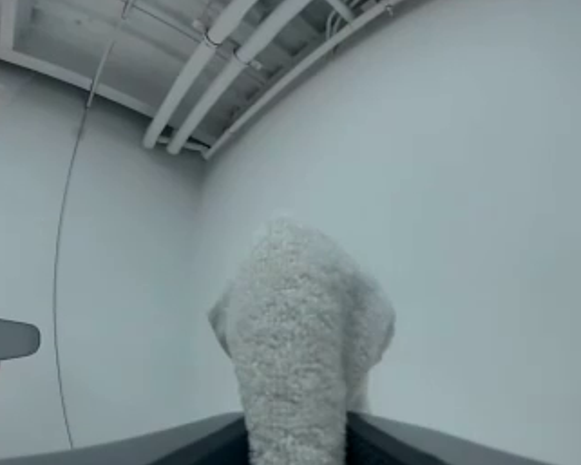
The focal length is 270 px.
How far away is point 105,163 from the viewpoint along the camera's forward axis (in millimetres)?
1684

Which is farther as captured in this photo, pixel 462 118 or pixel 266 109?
pixel 266 109

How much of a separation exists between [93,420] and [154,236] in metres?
1.182

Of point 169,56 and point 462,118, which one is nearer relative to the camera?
point 462,118

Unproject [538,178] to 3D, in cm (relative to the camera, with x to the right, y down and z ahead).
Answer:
(58.2, -15.3, 51.8)

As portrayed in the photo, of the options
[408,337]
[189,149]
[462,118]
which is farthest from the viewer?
[189,149]

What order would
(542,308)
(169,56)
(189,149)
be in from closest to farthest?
(542,308) → (169,56) → (189,149)

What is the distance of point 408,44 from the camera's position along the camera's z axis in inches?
38.52

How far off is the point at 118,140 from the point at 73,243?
0.830m

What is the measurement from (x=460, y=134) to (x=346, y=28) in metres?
0.856

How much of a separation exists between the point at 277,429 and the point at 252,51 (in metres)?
1.604

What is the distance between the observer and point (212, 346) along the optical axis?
4.295 ft

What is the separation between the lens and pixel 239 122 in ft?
5.684

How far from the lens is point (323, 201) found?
1.033 meters

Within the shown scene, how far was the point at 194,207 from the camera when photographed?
2.031 meters

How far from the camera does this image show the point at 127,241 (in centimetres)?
160.9

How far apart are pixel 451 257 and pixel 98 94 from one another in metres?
2.449

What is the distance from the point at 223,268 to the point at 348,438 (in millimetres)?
1423

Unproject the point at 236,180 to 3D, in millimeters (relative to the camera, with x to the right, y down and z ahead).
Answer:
(-327, -321, 1657)

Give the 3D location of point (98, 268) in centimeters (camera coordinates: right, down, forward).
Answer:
(-113.8, 17.9, 143.5)

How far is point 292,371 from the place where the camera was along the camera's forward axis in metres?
0.085

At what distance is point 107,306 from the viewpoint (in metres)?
1.388

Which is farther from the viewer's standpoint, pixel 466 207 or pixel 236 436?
pixel 466 207
